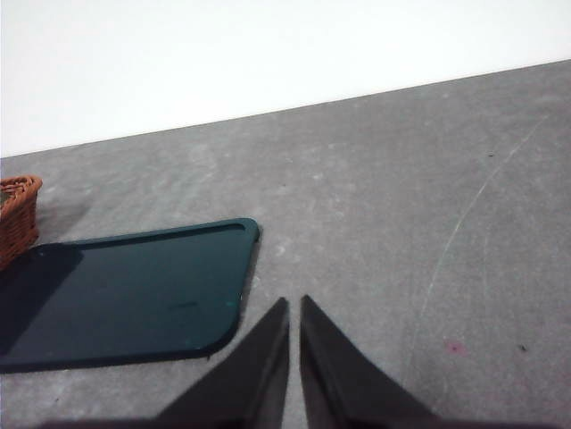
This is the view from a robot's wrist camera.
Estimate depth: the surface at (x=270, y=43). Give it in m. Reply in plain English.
In camera coordinates, the surface at (x=270, y=43) has a depth of 0.657 meters.

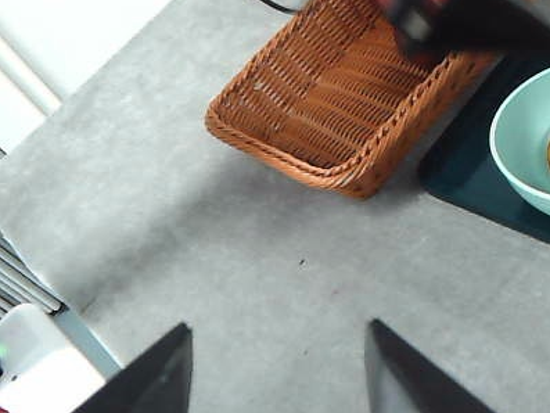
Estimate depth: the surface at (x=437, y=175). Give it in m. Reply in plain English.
In camera coordinates, the surface at (x=437, y=175) has a depth of 0.476 meters.

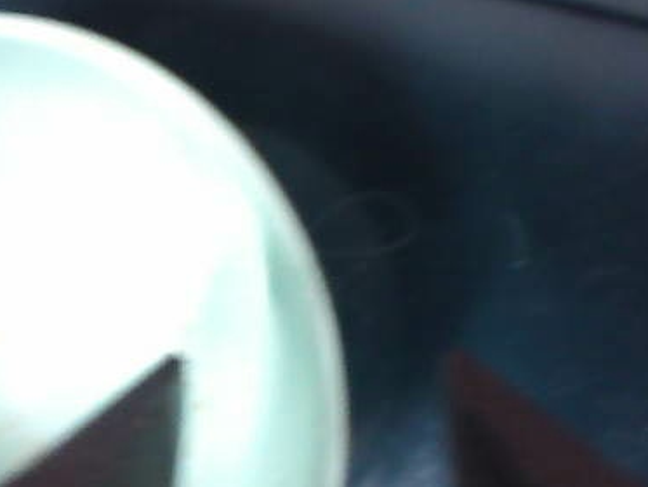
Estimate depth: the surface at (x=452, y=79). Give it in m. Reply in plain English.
In camera coordinates, the surface at (x=452, y=79) has a depth of 0.158 meters.

